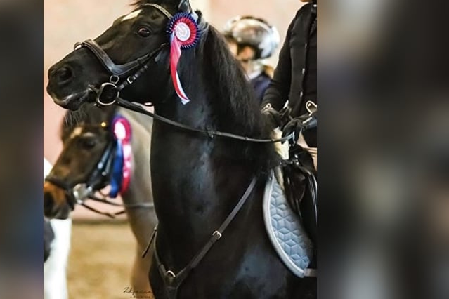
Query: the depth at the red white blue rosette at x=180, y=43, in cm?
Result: about 332.0 cm
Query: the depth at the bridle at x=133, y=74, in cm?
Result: about 330.1 cm
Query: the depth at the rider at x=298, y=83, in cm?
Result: about 373.7 cm
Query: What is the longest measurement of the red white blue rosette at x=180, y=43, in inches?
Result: about 12.7 in
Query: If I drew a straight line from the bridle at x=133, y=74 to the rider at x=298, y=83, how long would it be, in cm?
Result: about 77.7 cm
